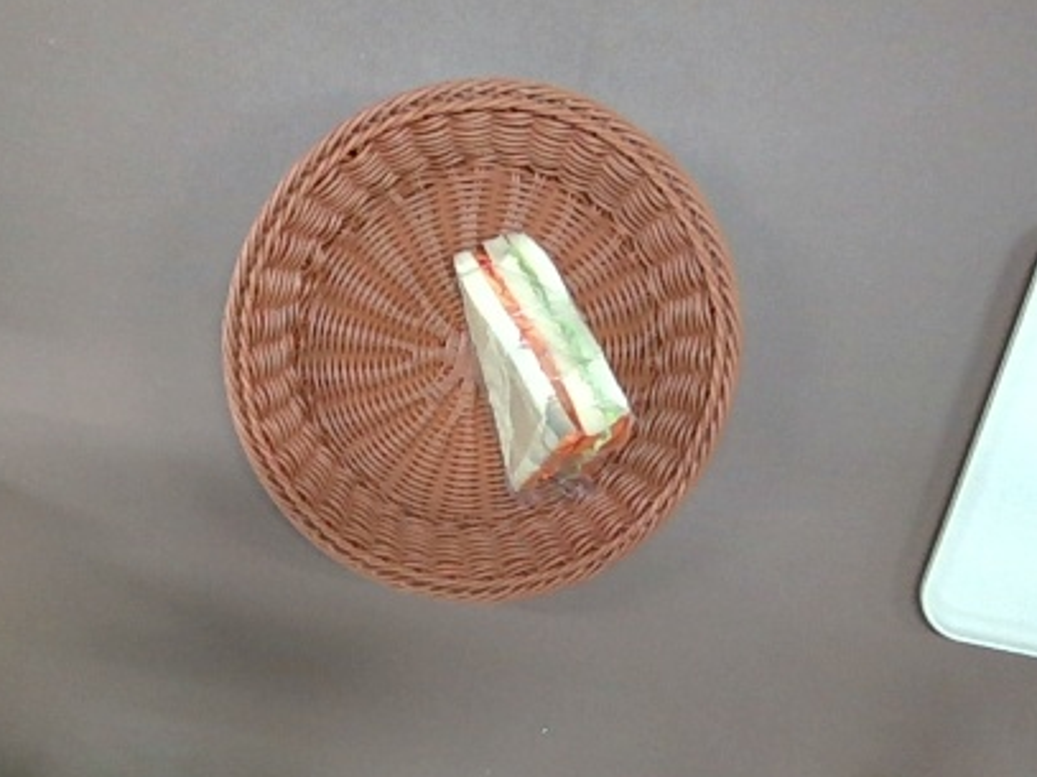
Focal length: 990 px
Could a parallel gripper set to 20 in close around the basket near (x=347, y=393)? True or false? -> true
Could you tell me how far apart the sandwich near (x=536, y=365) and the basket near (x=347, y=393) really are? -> 5.6 in
